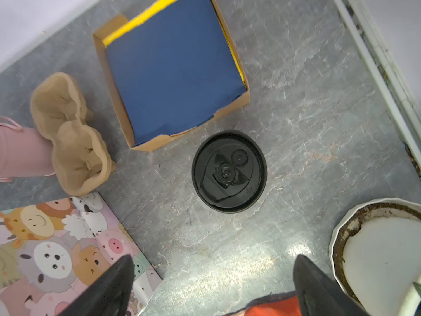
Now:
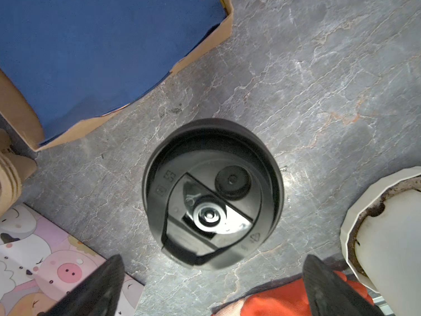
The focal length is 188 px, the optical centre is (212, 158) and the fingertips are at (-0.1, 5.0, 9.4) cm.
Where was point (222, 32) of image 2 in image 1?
[243, 99]
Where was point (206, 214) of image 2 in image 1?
[225, 172]
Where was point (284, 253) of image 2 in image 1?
[282, 266]
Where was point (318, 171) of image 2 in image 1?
[307, 194]
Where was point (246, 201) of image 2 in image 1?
[245, 168]
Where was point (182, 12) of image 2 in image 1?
[224, 88]
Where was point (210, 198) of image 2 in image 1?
[227, 164]
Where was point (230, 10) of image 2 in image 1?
[248, 89]
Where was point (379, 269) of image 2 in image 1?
[361, 284]
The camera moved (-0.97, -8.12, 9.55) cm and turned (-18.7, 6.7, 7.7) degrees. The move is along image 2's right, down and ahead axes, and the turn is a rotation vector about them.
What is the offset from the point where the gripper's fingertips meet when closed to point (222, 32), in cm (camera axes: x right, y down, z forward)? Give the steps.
Same point in image 1: (243, 99)
Lens distortion: small, but non-square pixels can throw off triangulation
Depth ≈ 15.1 cm
Right of the camera ≈ 0.7 cm
Down from the camera ≈ -9.5 cm
From the fingertips = (right, down, depth) − fingertips = (0.7, -9.5, 15.1) − (-0.1, 5.0, 9.4) = (0.8, -14.5, 5.7) cm
Between the fingers? no
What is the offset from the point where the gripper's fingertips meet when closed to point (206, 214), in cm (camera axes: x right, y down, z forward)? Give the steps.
Same point in image 1: (225, 172)
Lens distortion: small
With the camera's turn undone = (225, 172) rotated by (18.7, -6.7, -7.7) degrees = (200, 109)
Disparity in y = 109 − 214 = -105 px
Pixels from centre = 109 − 158 = -49 px
Depth = (focal length × move down − pixels from centre × move ahead) ÷ disparity = (188 × (-8.12) − (-49) × 9.55) ÷ (-105) = (-1526.56 − (-467.95)) ÷ (-105) = -1058.61 ÷ (-105) = 10.1 cm
Right of the camera ≈ -0.3 cm
Down from the camera ≈ 2.8 cm
From the fingertips = (right, down, depth) − fingertips = (-0.3, 2.8, 10.1) − (-0.1, 5.0, 9.4) = (-0.2, -2.2, 0.7) cm
Between the fingers? no
